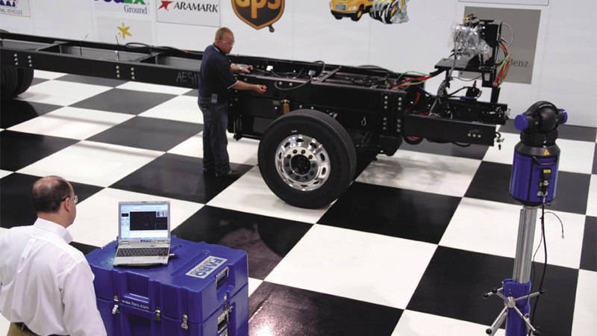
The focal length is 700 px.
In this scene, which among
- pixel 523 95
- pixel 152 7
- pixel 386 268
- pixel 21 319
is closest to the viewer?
pixel 21 319

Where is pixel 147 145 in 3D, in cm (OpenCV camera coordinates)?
(-154, -22, 711)

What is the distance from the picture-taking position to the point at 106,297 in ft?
11.9

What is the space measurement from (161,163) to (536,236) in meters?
3.47

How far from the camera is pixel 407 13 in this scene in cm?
841

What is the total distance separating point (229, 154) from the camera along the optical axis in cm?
700

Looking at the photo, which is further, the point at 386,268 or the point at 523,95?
the point at 523,95

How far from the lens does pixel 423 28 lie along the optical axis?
27.5 ft

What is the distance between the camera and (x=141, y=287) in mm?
3521

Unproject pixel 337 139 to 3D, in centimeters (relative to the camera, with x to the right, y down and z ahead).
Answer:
(30, -22, 537)

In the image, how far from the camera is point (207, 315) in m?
3.46

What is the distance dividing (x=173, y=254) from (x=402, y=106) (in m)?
2.61

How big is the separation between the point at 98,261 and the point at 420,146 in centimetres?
434

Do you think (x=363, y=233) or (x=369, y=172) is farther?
(x=369, y=172)

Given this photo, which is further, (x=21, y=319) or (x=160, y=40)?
(x=160, y=40)

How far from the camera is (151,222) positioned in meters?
3.80

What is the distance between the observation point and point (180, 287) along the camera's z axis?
3.37 m

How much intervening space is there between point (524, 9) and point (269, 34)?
10.6ft

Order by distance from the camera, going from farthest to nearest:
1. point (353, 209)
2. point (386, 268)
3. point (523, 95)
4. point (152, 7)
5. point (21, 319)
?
point (152, 7) > point (523, 95) > point (353, 209) > point (386, 268) > point (21, 319)

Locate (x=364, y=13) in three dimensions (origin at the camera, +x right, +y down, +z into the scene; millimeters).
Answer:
(817, -1907, 8625)

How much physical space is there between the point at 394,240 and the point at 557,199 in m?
1.72

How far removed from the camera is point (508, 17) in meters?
7.96

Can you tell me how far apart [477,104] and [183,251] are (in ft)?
9.77
